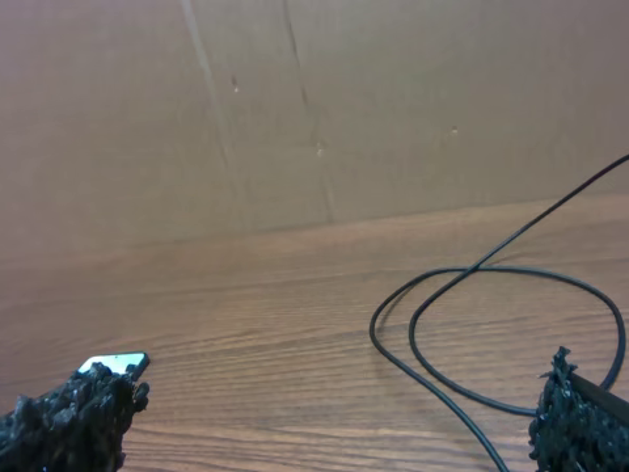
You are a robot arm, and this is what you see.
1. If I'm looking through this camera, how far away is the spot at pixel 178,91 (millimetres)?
About 634 mm.
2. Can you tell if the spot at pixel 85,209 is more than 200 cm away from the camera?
No.
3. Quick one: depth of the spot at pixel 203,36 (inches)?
About 23 in.
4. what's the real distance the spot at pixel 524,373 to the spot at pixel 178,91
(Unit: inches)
About 23 in.
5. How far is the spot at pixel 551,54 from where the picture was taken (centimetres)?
About 49 cm.
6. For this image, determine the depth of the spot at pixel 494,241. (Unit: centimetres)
About 50 cm.
